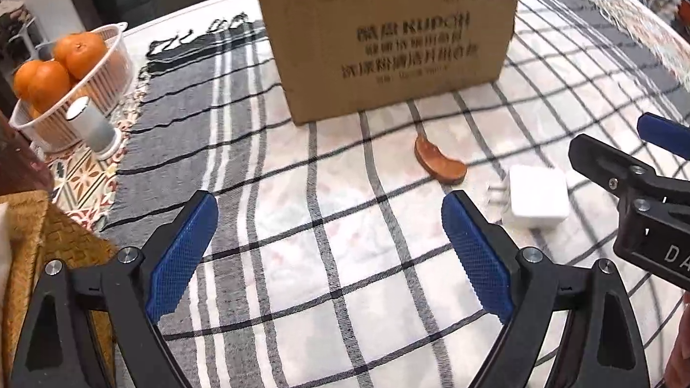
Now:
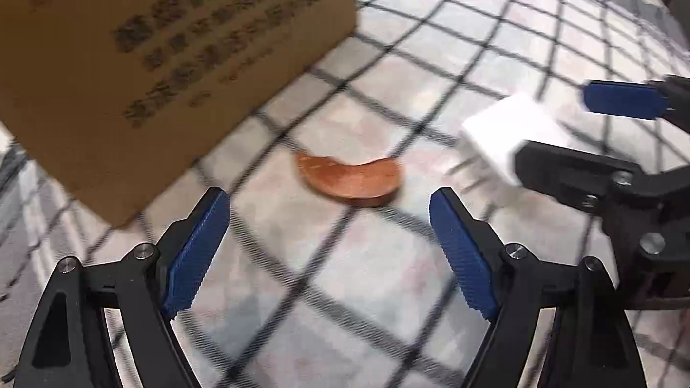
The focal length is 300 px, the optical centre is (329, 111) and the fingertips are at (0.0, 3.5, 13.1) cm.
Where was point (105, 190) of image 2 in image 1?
[304, 99]
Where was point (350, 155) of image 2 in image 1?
[446, 150]
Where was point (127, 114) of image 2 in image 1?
[343, 69]
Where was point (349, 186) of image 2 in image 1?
[436, 165]
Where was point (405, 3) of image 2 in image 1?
[538, 76]
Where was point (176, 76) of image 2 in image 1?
[378, 62]
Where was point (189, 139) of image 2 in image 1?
[366, 97]
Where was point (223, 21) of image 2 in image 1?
[415, 45]
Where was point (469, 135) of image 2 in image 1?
[510, 174]
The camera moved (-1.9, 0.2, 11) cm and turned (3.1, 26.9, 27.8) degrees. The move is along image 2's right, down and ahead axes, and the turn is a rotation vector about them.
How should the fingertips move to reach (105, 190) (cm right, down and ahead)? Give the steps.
In image 1: (304, 99)
Lens distortion: too large to triangulate
Depth by eye ≈ 11.8 cm
Right of the camera ≈ -11.5 cm
Down from the camera ≈ 4.0 cm
From the fingertips = (right, down, depth) − fingertips = (-11.5, 4.0, 11.8) − (0.0, 3.5, 13.1) = (-11.5, 0.5, -1.3) cm
Between the fingers? no
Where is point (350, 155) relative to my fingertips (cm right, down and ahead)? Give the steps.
In image 1: (446, 150)
Lens distortion: too large to triangulate
Depth by eye ≈ 15.9 cm
Right of the camera = (x − centre x) × depth ÷ focal length = (350 − 329) × 15.9 ÷ 300 = 1.1 cm
Down from the camera = (y − centre y) × depth ÷ focal length = (155 − 111) × 15.9 ÷ 300 = 2.3 cm
From the fingertips = (right, down, depth) − fingertips = (1.1, 2.3, 15.9) − (0.0, 3.5, 13.1) = (1.1, -1.2, 2.8) cm
Between the fingers? no
